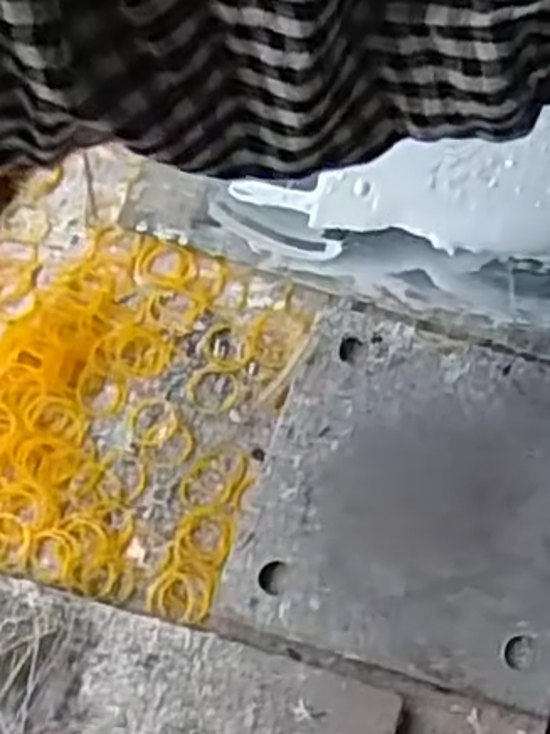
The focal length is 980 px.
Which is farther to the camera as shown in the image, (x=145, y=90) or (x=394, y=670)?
(x=394, y=670)

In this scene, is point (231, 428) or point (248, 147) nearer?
point (248, 147)

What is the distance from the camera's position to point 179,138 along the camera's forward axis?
279 mm

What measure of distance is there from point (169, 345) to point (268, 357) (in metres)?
0.059

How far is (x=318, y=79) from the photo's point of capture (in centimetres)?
26.1

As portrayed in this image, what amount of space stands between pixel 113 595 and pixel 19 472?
89 mm

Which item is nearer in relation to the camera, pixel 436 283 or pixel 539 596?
pixel 539 596

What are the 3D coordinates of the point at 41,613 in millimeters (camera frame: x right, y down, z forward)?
(-120, 129, 519)

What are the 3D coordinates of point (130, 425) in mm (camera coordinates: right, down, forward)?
(-81, 35, 583)

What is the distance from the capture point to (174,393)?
0.587 m

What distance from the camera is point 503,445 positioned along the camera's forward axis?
54.2cm

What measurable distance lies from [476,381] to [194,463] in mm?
169

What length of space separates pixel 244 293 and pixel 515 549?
22.3 centimetres

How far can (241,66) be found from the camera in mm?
273

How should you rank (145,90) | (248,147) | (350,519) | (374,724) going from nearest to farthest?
1. (145,90)
2. (248,147)
3. (374,724)
4. (350,519)

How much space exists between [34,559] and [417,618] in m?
0.213

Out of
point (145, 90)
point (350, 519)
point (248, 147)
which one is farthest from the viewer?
point (350, 519)

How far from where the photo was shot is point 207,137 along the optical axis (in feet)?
0.939

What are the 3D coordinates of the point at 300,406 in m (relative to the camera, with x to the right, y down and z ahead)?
(0.015, 0.024, 0.567)

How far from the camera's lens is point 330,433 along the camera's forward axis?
557 millimetres

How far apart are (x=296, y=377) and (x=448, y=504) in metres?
0.115

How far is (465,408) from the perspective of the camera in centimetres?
55.4

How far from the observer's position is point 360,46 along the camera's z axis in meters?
0.269
